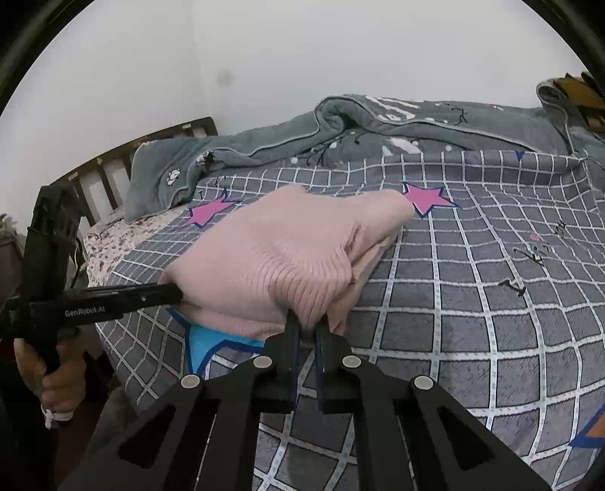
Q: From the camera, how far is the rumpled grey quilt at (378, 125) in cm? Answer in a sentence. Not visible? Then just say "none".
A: From the lens, the rumpled grey quilt at (378, 125) is about 46.0 centimetres away.
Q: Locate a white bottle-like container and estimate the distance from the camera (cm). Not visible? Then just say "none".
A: none
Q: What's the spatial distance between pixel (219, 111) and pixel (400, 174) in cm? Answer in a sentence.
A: As the crow flies, pixel (219, 111) to pixel (400, 174) is 111.7 centimetres.
